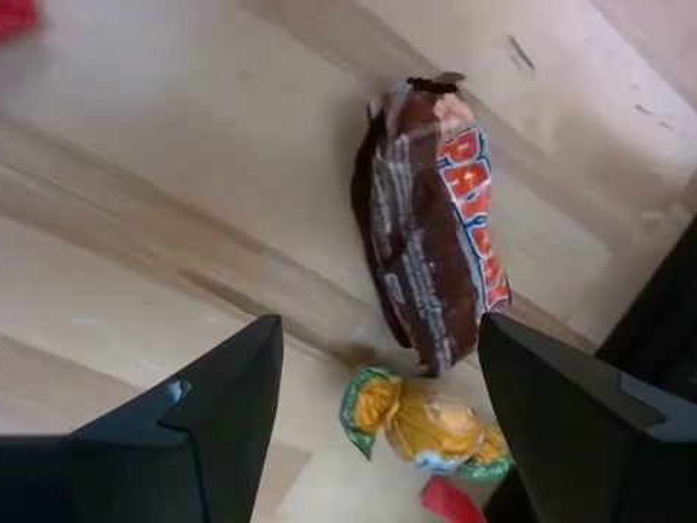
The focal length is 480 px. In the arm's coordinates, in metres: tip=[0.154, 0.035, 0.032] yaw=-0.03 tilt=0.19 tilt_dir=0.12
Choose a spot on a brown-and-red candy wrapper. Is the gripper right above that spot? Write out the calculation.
Brown-and-red candy wrapper: pixel (420, 182)
Going straight down, the gripper lands at: (356, 270)
Gap right in the picture ≈ 0.015 m
Gap up in the picture ≈ 0.030 m
Picture right, in the arm's axes = (cos(yaw), sin(yaw)) = (cos(-0.03), sin(-0.03)) = (1.000, -0.030)
Picture up, in the arm's axes = (-sin(yaw), cos(yaw)) = (0.030, 1.000)
Move = gap right × picture right + gap up × picture up = 0.015 × (1.000, -0.030) + 0.030 × (0.030, 1.000) = (0.016, 0.030) m
Goal = tip + move = (0.154, 0.035) + (0.016, 0.030) = (0.170, 0.065) m
Distance to move = √(0.016² + 0.030²) = 0.034 m
Lined up (within 0.02 m)? 0.034 ≥ 0.02, so no
